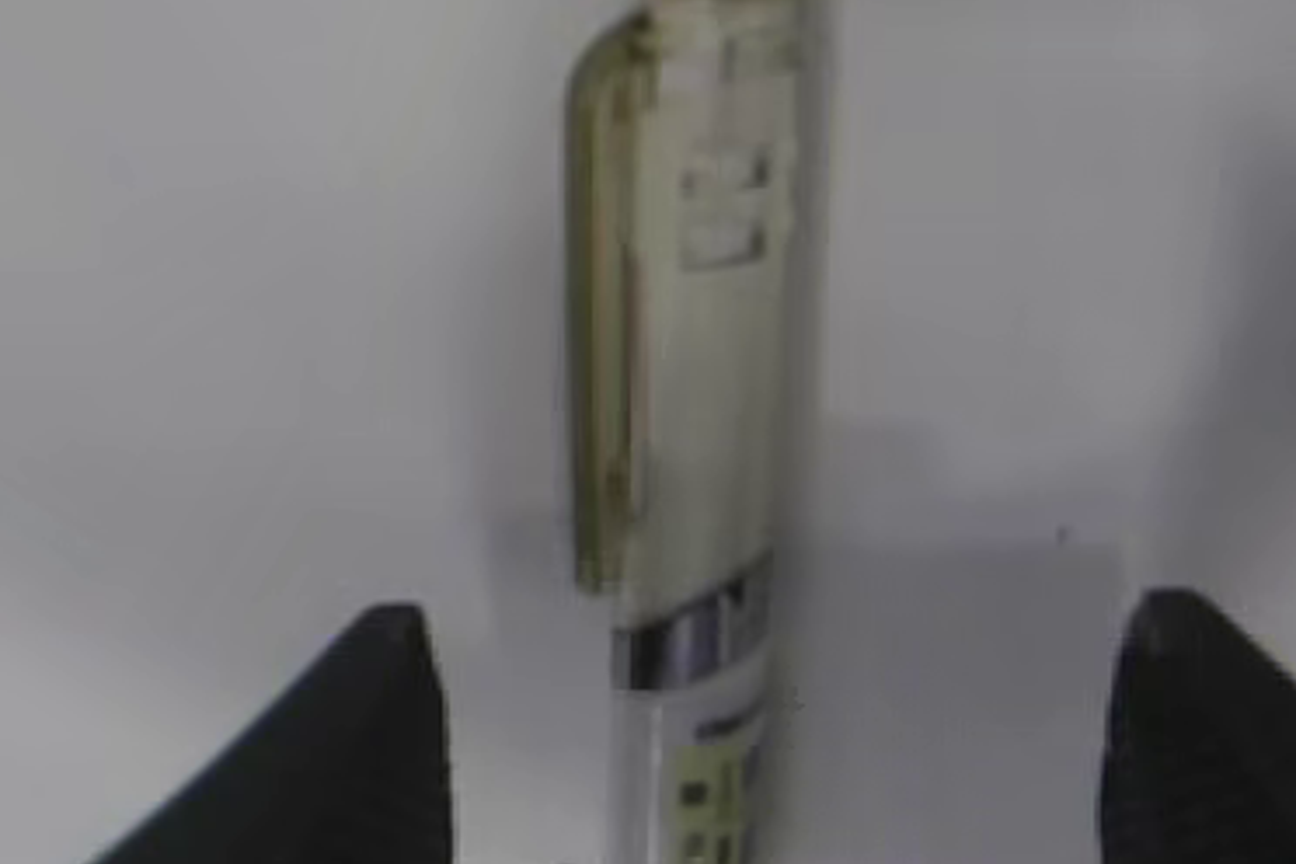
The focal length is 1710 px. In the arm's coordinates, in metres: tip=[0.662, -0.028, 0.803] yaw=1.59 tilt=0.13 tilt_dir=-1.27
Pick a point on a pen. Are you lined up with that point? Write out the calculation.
Pen: pixel (684, 92)
Spot straight below the gripper: (768, 626)
Error right in the picture ≈ -0.006 m
Error up in the picture ≈ 0.040 m
Picture right, in the arm's axes = (cos(yaw), sin(yaw)) = (cos(1.59), sin(1.59)) = (-0.019, 1.000)
Picture up, in the arm's axes = (-sin(yaw), cos(yaw)) = (-1.000, -0.019)
Move = error right × picture right + error up × picture up = -0.006 × (-0.019, 1.000) + 0.040 × (-1.000, -0.019) = (-0.040, -0.007) m
Goal = tip + move = (0.662, -0.028) + (-0.040, -0.007) = (0.622, -0.035) m
Distance to move = √((-0.040)² + (-0.007)²) = 0.041 m
Lined up (within 0.02 m)? 0.041 ≥ 0.02, so no
